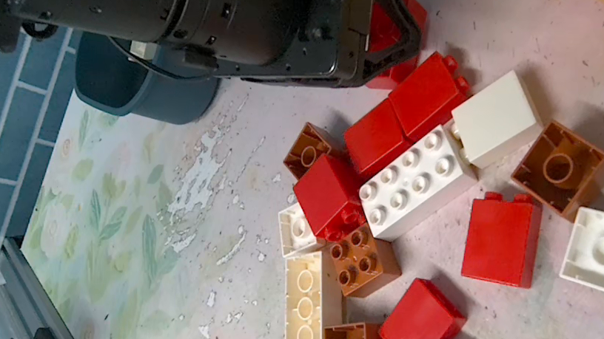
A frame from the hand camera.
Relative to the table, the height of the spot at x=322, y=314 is 21 mm.
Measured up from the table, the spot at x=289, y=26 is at 112 mm.
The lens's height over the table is 254 mm.
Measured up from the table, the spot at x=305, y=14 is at 108 mm.
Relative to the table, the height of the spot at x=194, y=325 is 0 mm.
